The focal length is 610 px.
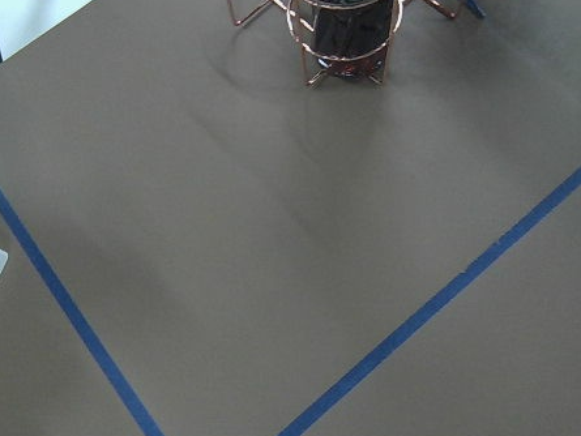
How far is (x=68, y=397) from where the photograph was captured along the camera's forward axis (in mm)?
429

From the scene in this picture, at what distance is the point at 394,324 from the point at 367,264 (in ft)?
0.153

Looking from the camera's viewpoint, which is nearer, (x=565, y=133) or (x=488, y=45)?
(x=565, y=133)

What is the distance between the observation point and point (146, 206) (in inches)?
18.61

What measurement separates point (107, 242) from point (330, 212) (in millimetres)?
172

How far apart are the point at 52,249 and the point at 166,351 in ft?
0.403

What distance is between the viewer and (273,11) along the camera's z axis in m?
0.523

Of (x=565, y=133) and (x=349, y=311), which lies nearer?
(x=349, y=311)

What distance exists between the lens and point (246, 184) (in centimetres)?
47.1

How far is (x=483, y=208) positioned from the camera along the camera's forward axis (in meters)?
0.447

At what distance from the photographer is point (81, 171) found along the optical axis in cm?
48.8

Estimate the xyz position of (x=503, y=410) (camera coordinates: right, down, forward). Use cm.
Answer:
(13.9, 12.6, 40.0)

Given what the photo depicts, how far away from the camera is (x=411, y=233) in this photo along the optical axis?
17.54 inches

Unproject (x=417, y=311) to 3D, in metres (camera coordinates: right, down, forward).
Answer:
(0.088, 0.065, 0.427)

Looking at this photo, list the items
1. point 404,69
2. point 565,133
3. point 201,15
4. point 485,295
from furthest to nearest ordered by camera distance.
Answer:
point 201,15 > point 404,69 > point 565,133 > point 485,295

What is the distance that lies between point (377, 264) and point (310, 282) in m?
0.051

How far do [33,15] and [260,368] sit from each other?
3.511 ft

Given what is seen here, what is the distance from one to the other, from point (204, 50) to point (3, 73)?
0.587ft

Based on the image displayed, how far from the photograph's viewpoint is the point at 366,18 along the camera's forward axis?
1.386 ft

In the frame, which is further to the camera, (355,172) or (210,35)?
(210,35)

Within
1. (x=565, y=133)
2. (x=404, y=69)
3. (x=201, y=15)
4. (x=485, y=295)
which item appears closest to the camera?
(x=485, y=295)

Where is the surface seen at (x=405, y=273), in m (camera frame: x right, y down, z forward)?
(0.082, 0.040, 0.436)

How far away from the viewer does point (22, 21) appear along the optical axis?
1216 mm
